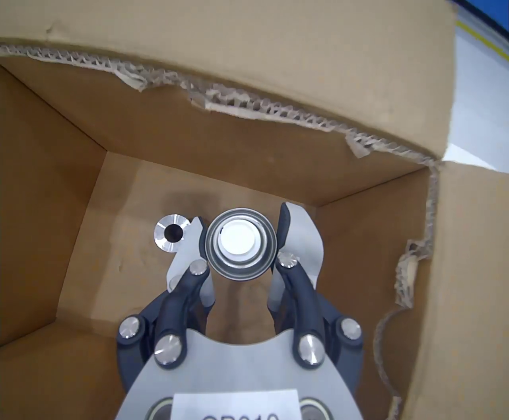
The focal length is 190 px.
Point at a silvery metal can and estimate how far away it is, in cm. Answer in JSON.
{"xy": [241, 242], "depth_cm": 9.2}
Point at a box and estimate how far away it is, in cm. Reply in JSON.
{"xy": [98, 158], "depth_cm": 22.8}
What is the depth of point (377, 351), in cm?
11.8
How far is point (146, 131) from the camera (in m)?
0.16
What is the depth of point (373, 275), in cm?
13.7
